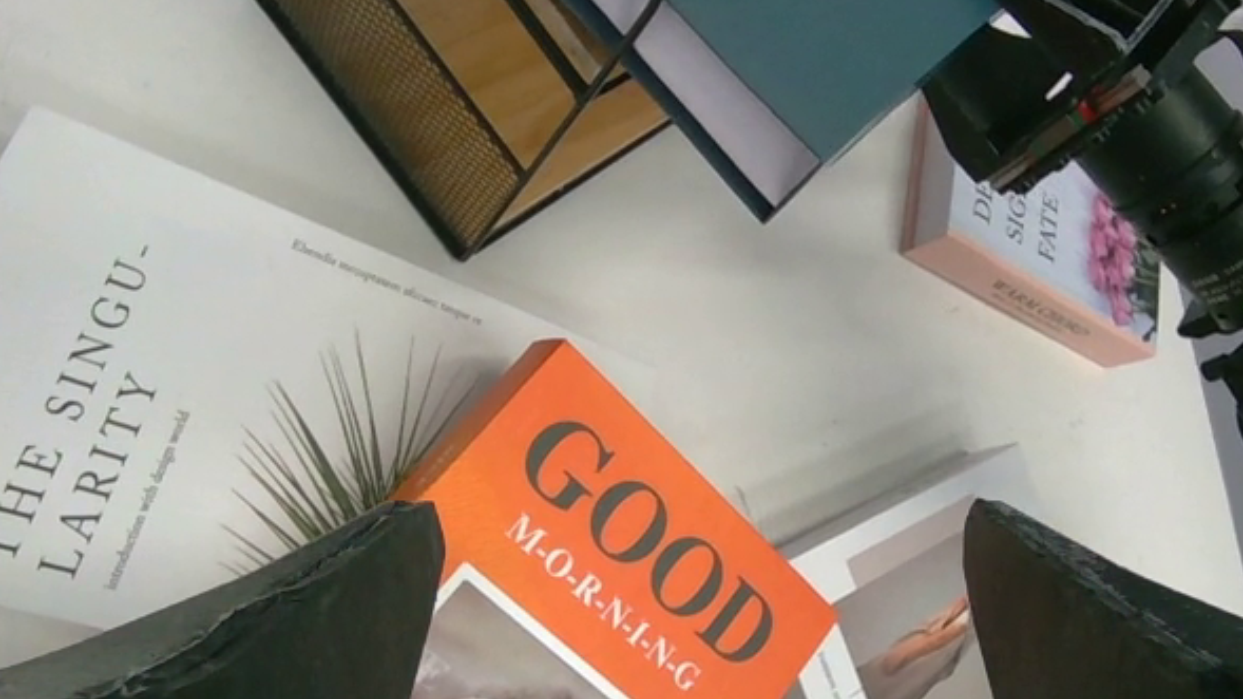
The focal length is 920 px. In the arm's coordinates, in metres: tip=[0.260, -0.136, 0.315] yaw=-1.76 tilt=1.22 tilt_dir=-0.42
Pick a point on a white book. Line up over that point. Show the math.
White book: pixel (163, 347)
Going straight down, the gripper lands at: (341, 613)
Error right in the image ≈ -0.082 m
Error up in the image ≈ 0.091 m
Image right, in the arm's axes = (cos(yaw), sin(yaw)) = (cos(-1.76), sin(-1.76)) = (-0.188, -0.982)
Image up, in the arm's axes = (-sin(yaw), cos(yaw)) = (0.982, -0.188)
Move = error right × image right + error up × image up = -0.082 × (-0.188, -0.982) + 0.091 × (0.982, -0.188) = (0.105, 0.063) m
New position = tip + move = (0.260, -0.136) + (0.105, 0.063) = (0.365, -0.073) m
Length of the move = √(0.105² + 0.063²) = 0.122 m
Lined up already (within 0.02 m)? 0.122 ≥ 0.02, so no
